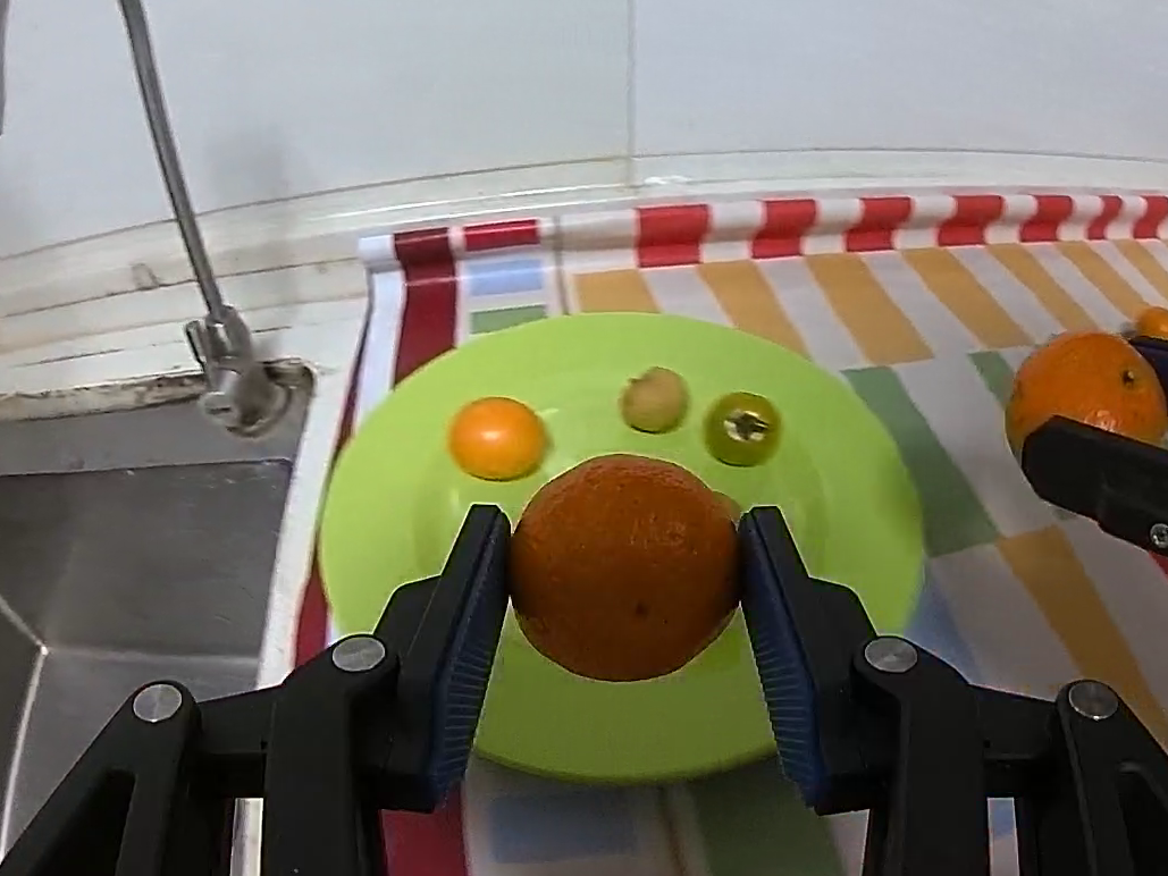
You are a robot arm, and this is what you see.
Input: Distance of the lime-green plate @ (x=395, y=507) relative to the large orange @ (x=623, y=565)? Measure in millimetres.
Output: Around 166 millimetres.
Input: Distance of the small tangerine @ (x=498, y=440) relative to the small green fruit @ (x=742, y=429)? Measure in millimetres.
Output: Around 94 millimetres.
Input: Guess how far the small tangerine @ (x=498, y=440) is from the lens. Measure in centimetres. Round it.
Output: 26 centimetres, roughly.
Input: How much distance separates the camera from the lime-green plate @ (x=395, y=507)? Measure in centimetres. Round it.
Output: It's 24 centimetres away.
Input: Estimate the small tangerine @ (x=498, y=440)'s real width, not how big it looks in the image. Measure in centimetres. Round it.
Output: Probably around 4 centimetres.
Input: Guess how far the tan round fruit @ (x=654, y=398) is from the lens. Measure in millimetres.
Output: Estimated at 283 millimetres.
